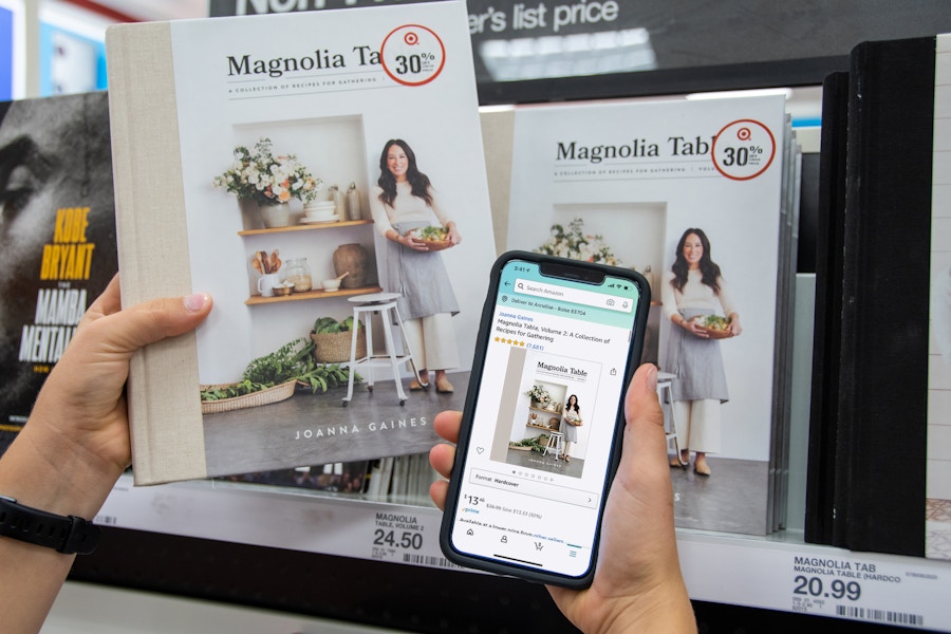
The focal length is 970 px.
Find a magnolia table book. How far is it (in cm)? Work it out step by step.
Position in the image: (656, 234)
Edges: (621, 104), (770, 528)
Size in pixels = √((770 - 621)² + (528 - 104)²) = 449 px
Real size ≈ 24.6 cm
Depth = focal length × real size / size in pixels = 970 × 24.6 / 449 = 53.1 cm
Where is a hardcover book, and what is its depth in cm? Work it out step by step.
Position in the image: (895, 303)
Edges: (887, 548), (899, 41)
Size in pixels = √((899 - 887)² + (548 - 41)²) = 507 px
Real size ≈ 24.1 cm
Depth = focal length × real size / size in pixels = 970 × 24.1 / 507 = 46.1 cm
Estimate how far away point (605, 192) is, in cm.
54.5
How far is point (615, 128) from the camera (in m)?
0.547
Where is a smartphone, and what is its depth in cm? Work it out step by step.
Position in the image: (544, 416)
Edges: (513, 575), (576, 261)
Size in pixels = √((576 - 513)² + (575 - 261)²) = 320 px
Real size ≈ 16.3 cm
Depth = focal length × real size / size in pixels = 970 × 16.3 / 320 = 49.4 cm
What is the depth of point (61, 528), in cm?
53.0
